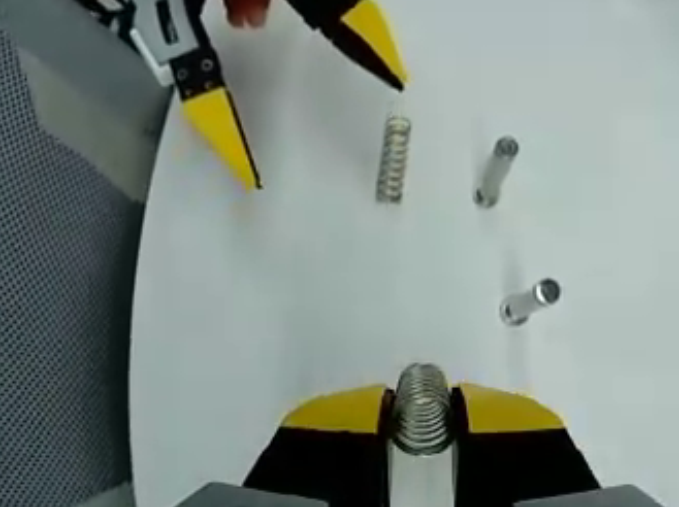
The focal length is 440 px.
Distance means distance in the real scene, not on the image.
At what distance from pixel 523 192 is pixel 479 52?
0.12 m

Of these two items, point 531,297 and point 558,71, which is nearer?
point 531,297

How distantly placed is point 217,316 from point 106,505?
0.17 metres

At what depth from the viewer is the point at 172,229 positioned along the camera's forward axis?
272 millimetres

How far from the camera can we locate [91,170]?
10.43 inches

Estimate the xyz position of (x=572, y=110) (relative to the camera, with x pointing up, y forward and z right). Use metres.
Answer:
(0.099, 0.263, 0.161)

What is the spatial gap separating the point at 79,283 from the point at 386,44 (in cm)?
24.0

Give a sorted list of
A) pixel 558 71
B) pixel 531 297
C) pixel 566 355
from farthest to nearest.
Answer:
pixel 558 71
pixel 566 355
pixel 531 297

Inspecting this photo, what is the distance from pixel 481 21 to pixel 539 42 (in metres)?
0.05

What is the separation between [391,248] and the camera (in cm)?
25.0

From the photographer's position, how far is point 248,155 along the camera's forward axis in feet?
0.62

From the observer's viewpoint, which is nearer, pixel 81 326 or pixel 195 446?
pixel 195 446

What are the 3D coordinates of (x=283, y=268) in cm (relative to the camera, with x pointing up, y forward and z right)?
(-0.9, 25.4, -3.3)

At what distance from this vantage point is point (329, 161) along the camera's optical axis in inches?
10.71

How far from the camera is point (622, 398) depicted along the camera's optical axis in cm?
20.5

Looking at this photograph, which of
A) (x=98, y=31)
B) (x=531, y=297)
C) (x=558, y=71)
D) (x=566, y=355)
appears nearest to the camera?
(x=531, y=297)

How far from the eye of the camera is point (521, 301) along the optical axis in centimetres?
20.2

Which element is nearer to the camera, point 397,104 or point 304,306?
point 304,306

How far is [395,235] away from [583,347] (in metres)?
0.13

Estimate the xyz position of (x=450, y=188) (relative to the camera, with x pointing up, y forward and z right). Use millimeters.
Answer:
(39, 257, 67)

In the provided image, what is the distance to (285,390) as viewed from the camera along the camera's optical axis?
0.766ft

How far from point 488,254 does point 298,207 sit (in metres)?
0.12

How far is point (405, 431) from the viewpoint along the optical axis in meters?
0.11
